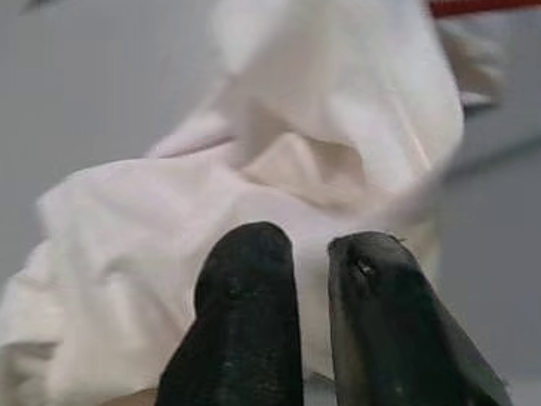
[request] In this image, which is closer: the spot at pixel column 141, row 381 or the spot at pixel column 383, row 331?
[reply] the spot at pixel column 383, row 331
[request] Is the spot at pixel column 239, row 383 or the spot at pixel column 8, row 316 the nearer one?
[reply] the spot at pixel column 239, row 383
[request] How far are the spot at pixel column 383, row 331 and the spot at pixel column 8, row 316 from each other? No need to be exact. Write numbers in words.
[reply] twenty-seven centimetres
